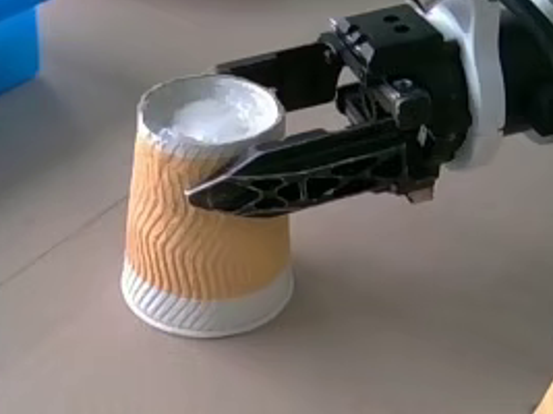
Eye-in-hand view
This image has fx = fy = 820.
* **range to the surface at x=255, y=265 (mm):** 319
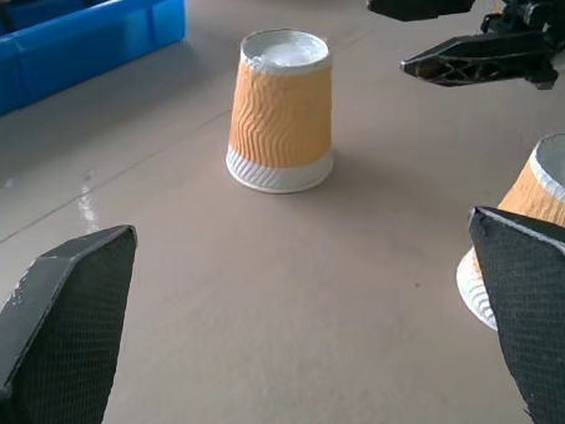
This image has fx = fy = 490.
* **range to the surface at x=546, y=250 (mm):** 79
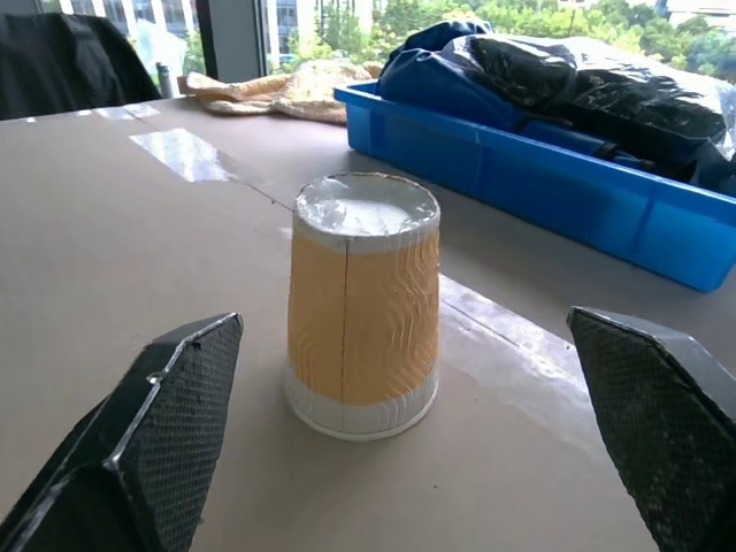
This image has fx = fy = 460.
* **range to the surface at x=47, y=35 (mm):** 911
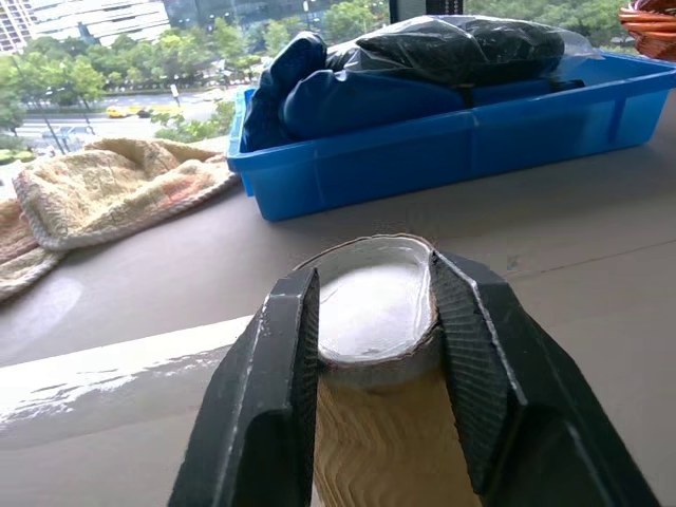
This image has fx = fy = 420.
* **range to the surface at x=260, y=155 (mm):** 314
